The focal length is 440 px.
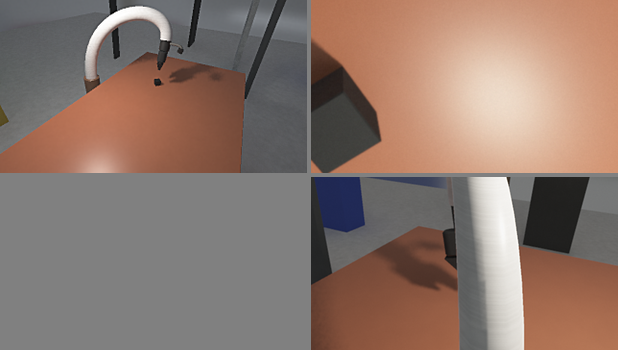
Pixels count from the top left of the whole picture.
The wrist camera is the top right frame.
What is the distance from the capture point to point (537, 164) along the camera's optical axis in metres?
0.277

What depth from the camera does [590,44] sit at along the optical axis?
0.827ft

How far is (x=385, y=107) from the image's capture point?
23.5 centimetres

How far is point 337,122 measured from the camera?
0.645 feet

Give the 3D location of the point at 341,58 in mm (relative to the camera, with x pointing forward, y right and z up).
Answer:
(218, -61, 14)

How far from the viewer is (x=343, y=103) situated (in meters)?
0.194

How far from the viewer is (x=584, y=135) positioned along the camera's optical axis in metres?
0.278

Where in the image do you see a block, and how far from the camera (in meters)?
(332,121), 0.196 meters

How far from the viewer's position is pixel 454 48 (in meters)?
0.232

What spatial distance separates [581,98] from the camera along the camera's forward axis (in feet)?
0.871
